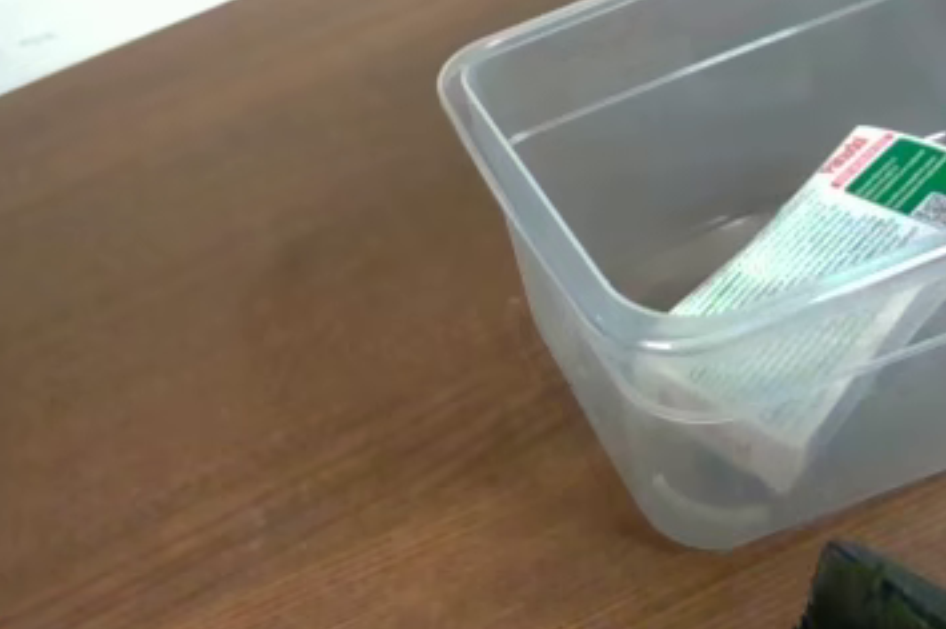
The green label at x=928, y=182 has a depth from the camera of 259 millimetres.
To line up with the green label at x=928, y=182, the gripper must shift right.
In the end effector frame, the vertical misalignment between the approach axis and the container at x=920, y=14 is 29 millimetres up.
The forward offset of the container at x=920, y=14 from the gripper's fingertips along the approach axis is 219 millimetres.
The lateral move that lines the hand up with the container at x=920, y=14 is 171 millimetres to the right.
